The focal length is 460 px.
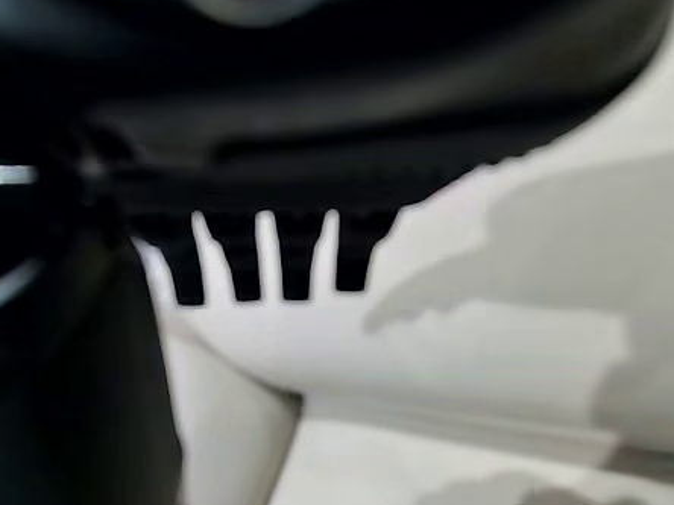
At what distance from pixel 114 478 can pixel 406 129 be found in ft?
0.237

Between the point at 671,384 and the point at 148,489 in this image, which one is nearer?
the point at 148,489

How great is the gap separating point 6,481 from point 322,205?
0.064 meters

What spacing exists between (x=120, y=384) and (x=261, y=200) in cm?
3.9

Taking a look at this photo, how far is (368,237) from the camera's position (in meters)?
0.128

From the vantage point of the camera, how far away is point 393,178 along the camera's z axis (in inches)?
2.84

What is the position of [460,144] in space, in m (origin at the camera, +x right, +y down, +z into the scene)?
(0.016, -0.014, 0.066)

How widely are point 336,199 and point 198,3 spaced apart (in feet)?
0.122

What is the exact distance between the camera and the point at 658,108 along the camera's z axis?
0.145 metres

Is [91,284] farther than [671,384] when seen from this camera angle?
No

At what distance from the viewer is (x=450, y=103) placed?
5.9 centimetres

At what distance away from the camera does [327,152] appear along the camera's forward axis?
64mm

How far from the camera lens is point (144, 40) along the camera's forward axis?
4.6 centimetres

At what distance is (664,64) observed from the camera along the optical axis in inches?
5.71

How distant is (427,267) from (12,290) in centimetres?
18.5

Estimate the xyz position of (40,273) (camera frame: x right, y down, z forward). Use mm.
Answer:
(-40, 3, 58)

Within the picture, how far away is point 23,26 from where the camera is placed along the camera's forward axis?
0.145ft

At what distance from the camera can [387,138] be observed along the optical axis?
0.063 m

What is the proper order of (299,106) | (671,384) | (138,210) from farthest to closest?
(671,384) > (138,210) > (299,106)

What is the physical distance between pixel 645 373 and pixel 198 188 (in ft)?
0.538

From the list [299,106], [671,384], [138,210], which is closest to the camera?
[299,106]

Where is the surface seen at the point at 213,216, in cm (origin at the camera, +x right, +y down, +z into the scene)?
(-3.0, -0.9, 10.9)
